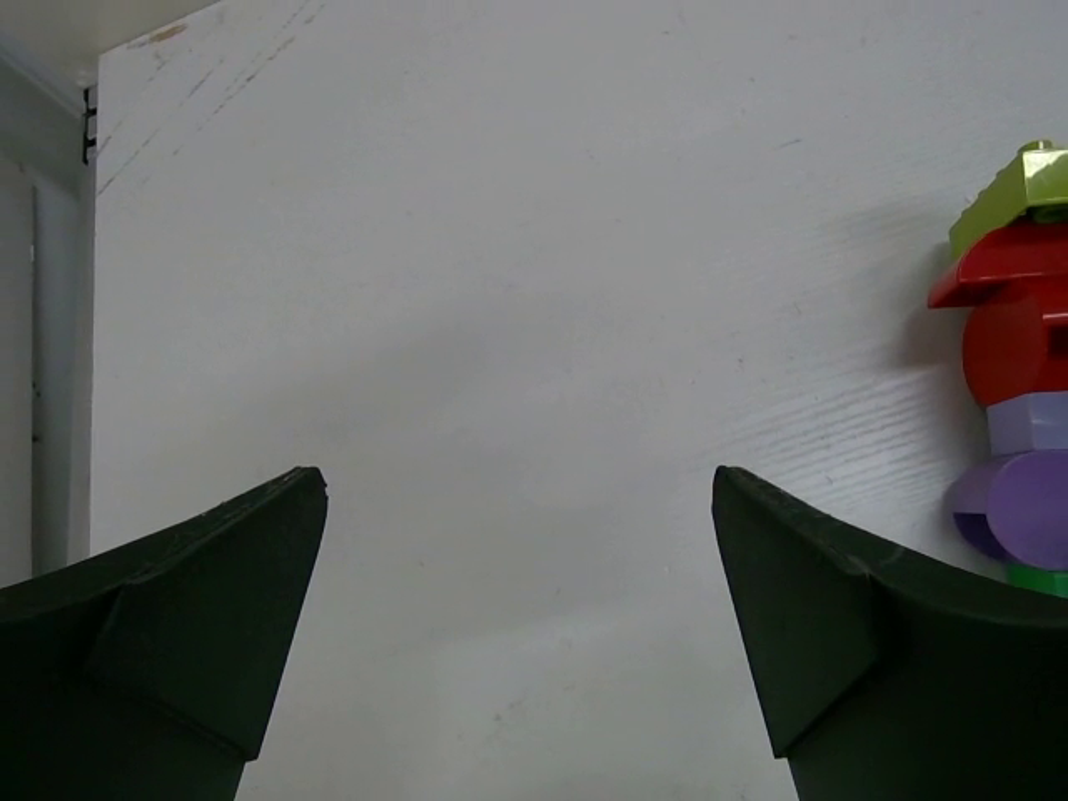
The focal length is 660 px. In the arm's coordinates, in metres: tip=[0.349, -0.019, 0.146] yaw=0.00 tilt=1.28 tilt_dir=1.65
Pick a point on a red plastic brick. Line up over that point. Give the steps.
Red plastic brick: at (1028, 249)
Where the gripper would land: (604, 565)
Gap right in the image ≈ 0.157 m
Gap up in the image ≈ 0.089 m
Image right, in the arm's axes = (cos(yaw), sin(yaw)) = (cos(0.00), sin(0.00)) = (1.000, 0.000)
Image up, in the arm's axes = (-sin(yaw), cos(yaw)) = (0.000, 1.000)
Move = gap right · image right + gap up · image up = 0.157 · (1.000, 0.000) + 0.089 · (0.000, 1.000) = (0.157, 0.089) m
New position = tip + move = (0.349, -0.019) + (0.157, 0.089) = (0.506, 0.070) m
Distance to move = √(0.157² + 0.089²) = 0.180 m
Lined up before the move (within 0.02 m)? 0.180 ≥ 0.02, so no
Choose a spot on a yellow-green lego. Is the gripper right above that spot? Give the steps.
Yellow-green lego: at (1032, 184)
Where the gripper would land: (604, 565)
Gap right in the image ≈ 0.154 m
Gap up in the image ≈ 0.102 m
Image right, in the arm's axes = (cos(yaw), sin(yaw)) = (cos(0.00), sin(0.00)) = (1.000, 0.000)
Image up, in the arm's axes = (-sin(yaw), cos(yaw)) = (0.000, 1.000)
Move = gap right · image right + gap up · image up = 0.154 · (1.000, 0.000) + 0.102 · (0.000, 1.000) = (0.154, 0.102) m
New position = tip + move = (0.349, -0.019) + (0.154, 0.102) = (0.503, 0.083) m
Distance to move = √(0.154² + 0.102²) = 0.185 m
Lined up (within 0.02 m)? 0.185 ≥ 0.02, so no
